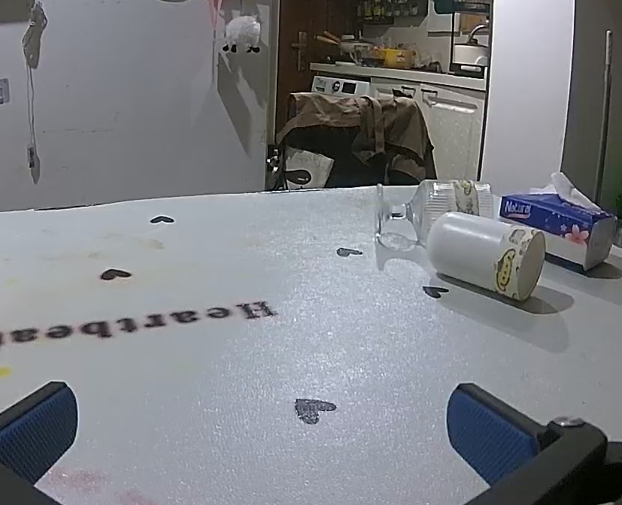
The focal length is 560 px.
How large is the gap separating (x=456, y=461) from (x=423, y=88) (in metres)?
2.436

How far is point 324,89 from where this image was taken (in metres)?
3.297

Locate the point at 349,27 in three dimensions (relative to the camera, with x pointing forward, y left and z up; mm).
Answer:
(3610, -280, 1527)

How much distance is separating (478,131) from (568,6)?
0.677 m

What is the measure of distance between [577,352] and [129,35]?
115.3cm

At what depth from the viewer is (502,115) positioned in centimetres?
205.6

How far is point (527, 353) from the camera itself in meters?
0.394

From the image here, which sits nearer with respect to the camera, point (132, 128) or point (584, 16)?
point (132, 128)

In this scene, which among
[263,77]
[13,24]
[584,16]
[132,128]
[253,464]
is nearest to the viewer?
[253,464]

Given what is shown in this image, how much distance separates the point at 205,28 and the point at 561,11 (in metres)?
1.250

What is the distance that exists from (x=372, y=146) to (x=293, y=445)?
1282mm

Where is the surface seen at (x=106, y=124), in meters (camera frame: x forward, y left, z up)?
(1.225, 0.472, 0.301)

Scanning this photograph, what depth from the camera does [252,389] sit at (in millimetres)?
331

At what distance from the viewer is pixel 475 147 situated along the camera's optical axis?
2234mm

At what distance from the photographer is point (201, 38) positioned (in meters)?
1.254

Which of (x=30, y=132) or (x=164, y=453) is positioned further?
(x=30, y=132)

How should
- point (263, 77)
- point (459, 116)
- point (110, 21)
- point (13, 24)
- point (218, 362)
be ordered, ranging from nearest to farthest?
point (218, 362)
point (13, 24)
point (110, 21)
point (263, 77)
point (459, 116)

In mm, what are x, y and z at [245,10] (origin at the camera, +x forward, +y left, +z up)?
(1262, 149, 585)

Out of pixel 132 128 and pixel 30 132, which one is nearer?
pixel 30 132

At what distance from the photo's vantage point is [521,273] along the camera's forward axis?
0.456 meters

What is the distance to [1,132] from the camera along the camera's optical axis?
1123mm

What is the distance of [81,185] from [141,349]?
100.2 cm

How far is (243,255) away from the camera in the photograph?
21.58 inches
